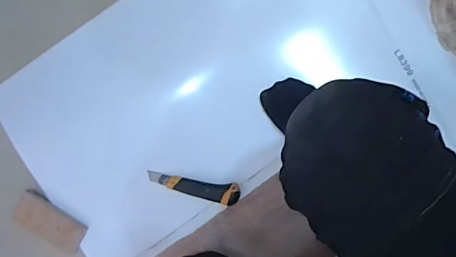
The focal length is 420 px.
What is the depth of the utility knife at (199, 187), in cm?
77.7
